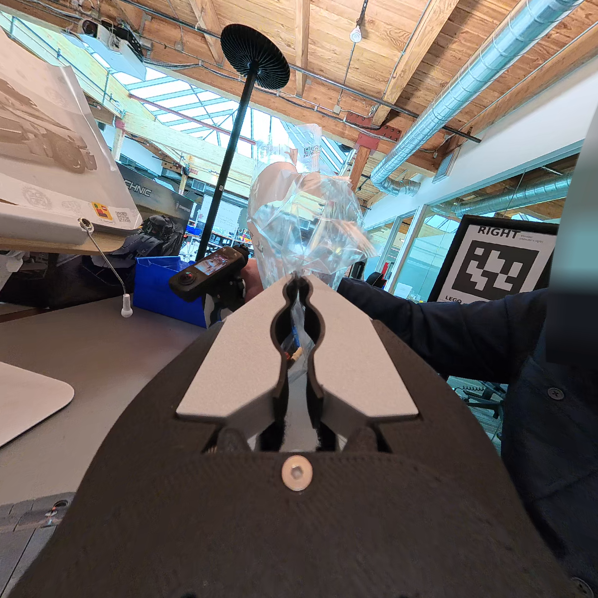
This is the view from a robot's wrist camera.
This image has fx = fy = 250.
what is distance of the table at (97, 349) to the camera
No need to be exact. 347 mm
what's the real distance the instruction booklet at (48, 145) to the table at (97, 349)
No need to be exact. 247 mm
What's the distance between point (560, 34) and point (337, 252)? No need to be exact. 3698 mm
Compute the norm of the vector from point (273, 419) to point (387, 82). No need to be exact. 4506 mm
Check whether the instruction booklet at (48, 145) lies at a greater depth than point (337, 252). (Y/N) Y
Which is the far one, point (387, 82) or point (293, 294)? point (387, 82)
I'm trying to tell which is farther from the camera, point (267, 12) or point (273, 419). point (267, 12)
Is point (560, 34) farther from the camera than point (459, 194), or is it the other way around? point (459, 194)
